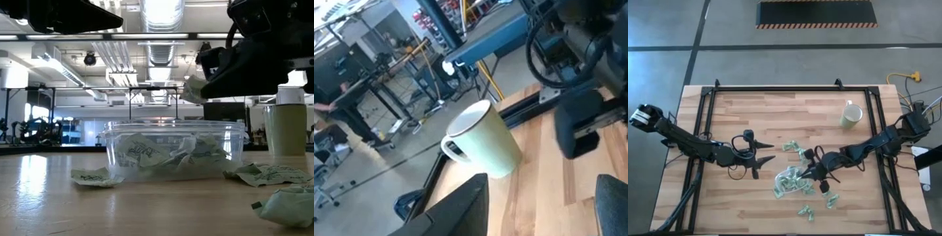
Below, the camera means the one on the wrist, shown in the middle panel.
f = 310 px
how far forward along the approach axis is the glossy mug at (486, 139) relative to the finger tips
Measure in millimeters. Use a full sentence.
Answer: For the fingertips to be even with the glossy mug at (486, 139), the arm must advance 374 millimeters.
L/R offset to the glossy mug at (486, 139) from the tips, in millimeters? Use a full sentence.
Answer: The side-to-side move that centers the gripper on the glossy mug at (486, 139) is 60 millimeters left.
